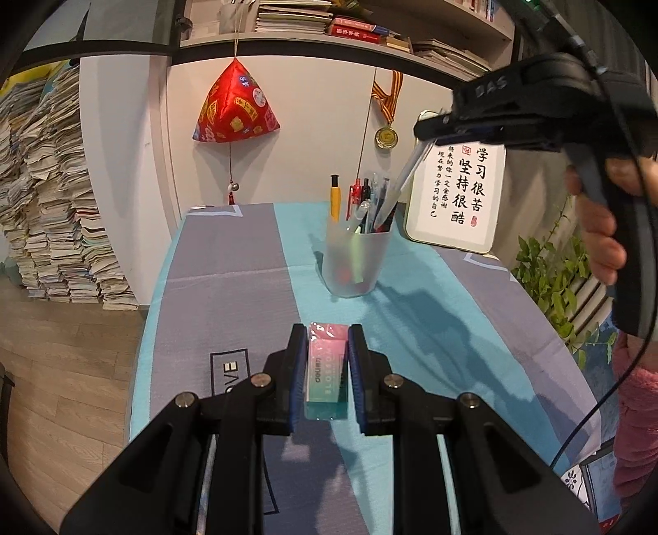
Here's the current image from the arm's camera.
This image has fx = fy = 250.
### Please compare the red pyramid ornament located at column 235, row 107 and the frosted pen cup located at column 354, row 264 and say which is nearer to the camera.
The frosted pen cup

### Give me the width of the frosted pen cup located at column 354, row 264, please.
7cm

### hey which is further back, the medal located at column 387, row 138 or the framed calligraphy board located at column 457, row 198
The medal

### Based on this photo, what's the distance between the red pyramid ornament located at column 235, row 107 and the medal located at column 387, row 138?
41cm

